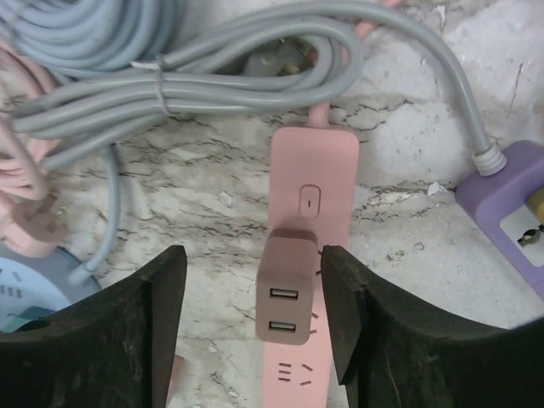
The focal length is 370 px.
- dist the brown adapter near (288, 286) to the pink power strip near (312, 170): 2.4 in
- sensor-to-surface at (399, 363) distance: 2.6 in
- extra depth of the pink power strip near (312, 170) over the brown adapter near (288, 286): 1.1 in
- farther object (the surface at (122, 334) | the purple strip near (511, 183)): The purple strip near (511, 183)
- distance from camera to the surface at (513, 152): 7.4 in
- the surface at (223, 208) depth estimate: 9.3 in
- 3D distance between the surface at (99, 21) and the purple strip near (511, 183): 8.0 in
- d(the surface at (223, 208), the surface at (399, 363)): 7.1 in
